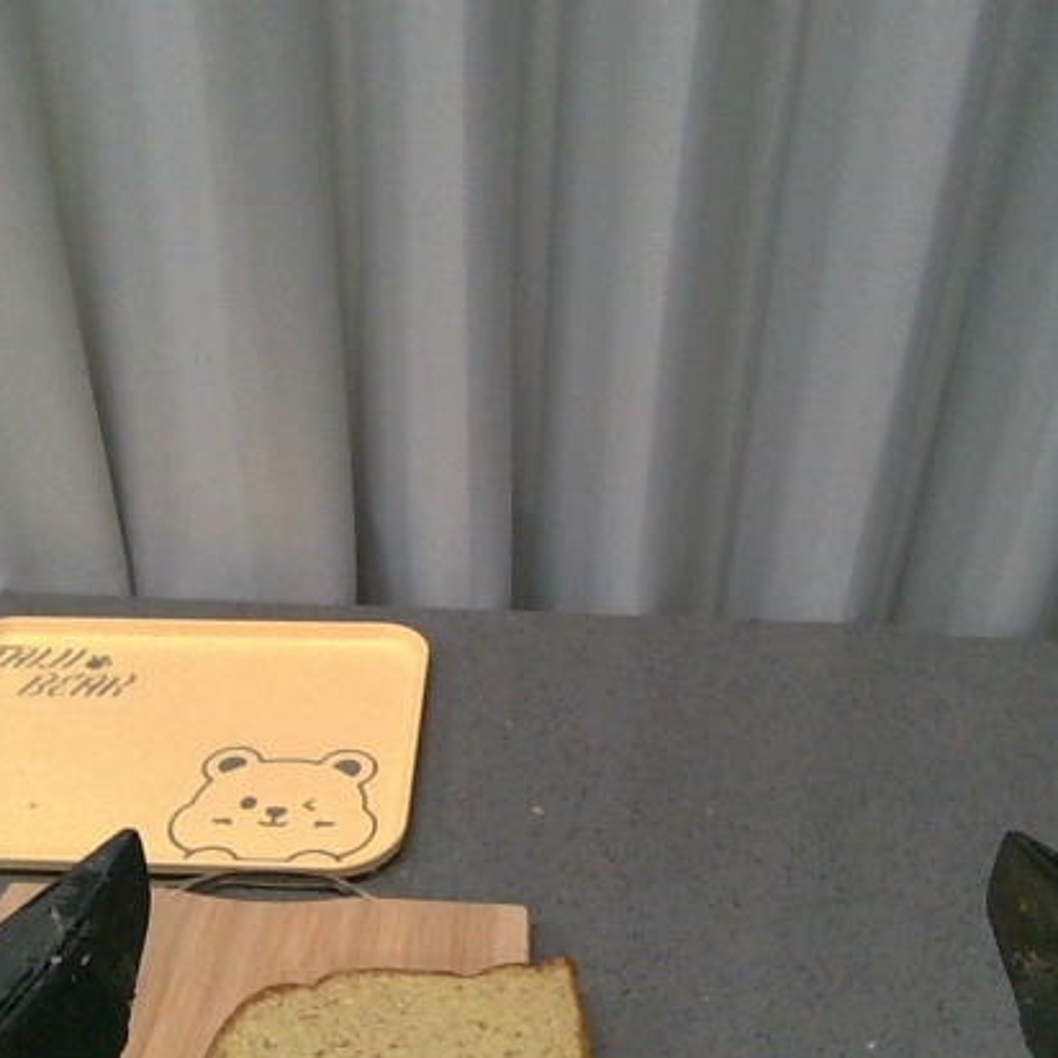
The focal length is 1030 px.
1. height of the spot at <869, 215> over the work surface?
Relative to the work surface, the height of the spot at <869, 215> is 26.4 centimeters.
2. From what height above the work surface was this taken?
The lens's height over the work surface is 35.2 centimeters.
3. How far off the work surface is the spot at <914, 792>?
The spot at <914, 792> is 0.0 centimeters above the work surface.
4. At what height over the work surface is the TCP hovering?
To bring its tips level with the work surface, the hand must descend 28.2 centimeters.
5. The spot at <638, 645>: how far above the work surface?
Relative to the work surface, the height of the spot at <638, 645> is 0.0 centimeters.
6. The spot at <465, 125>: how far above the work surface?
The spot at <465, 125> is 31.1 centimeters above the work surface.
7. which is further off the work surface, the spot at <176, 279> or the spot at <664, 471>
Of the spot at <176, 279> and the spot at <664, 471>, the spot at <176, 279> is higher.
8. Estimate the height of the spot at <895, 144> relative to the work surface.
Relative to the work surface, the height of the spot at <895, 144> is 30.2 centimeters.
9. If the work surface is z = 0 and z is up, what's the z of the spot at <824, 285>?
Relative to the work surface, the height of the spot at <824, 285> is 22.2 centimeters.
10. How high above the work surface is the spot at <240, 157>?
The spot at <240, 157> is 29.5 centimeters above the work surface.
